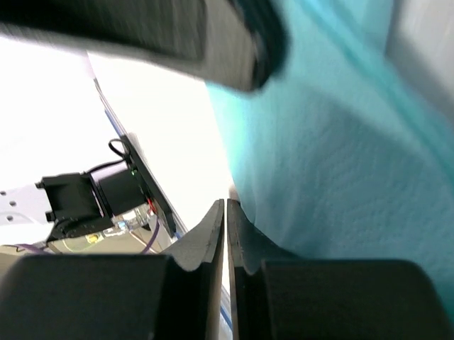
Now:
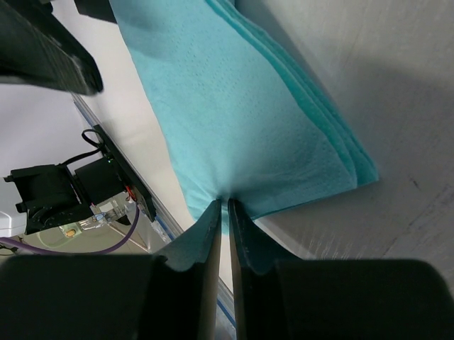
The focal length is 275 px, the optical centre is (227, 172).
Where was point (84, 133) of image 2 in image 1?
[111, 142]
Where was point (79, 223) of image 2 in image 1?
[101, 231]
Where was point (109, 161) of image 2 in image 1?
[133, 172]
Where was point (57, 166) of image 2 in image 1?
[83, 176]
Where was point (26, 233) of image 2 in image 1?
[47, 241]
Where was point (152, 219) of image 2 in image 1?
[171, 235]
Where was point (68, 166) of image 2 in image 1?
[93, 175]
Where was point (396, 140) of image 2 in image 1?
out of view
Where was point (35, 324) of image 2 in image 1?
on the gripper
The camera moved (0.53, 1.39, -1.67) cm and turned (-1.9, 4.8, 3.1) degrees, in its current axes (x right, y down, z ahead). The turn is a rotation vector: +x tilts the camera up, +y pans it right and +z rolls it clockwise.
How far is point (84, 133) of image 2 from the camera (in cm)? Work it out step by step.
Same point in image 1: (111, 142)
Lens distortion: small
Without the rotation = (111, 142) rotated by (1.9, -4.8, -3.1) degrees = (80, 139)
Shift in y = 139 - 133 = 6 px, too small to triangulate
Estimated depth ≈ 47.4 cm
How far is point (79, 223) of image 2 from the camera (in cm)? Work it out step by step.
Same point in image 1: (101, 231)
Lens distortion: small
Without the rotation = (101, 231) rotated by (1.9, -4.8, -3.1) degrees = (76, 231)
Shift in y = 231 - 223 = 8 px, too small to triangulate
Estimated depth ≈ 75.6 cm
